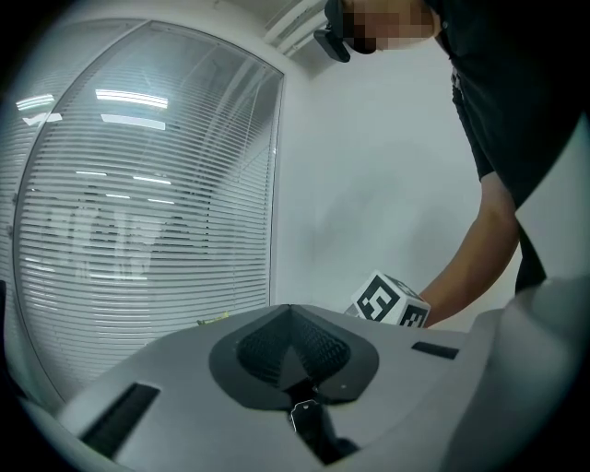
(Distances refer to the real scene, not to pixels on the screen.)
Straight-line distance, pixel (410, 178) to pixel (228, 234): 80cm.
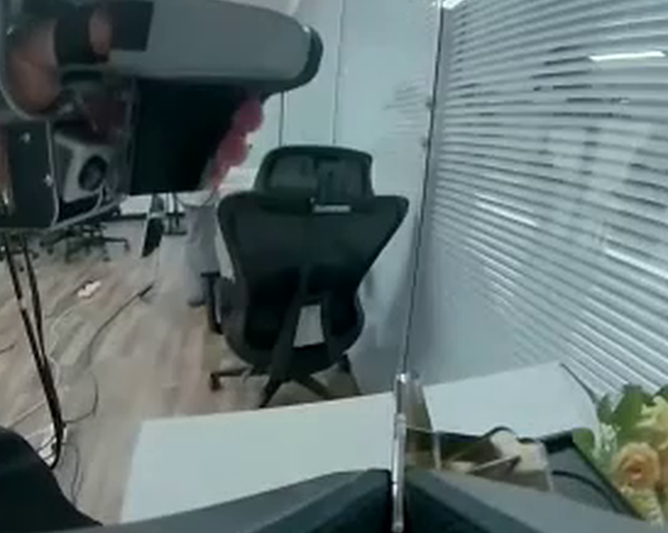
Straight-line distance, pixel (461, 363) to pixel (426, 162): 56cm.
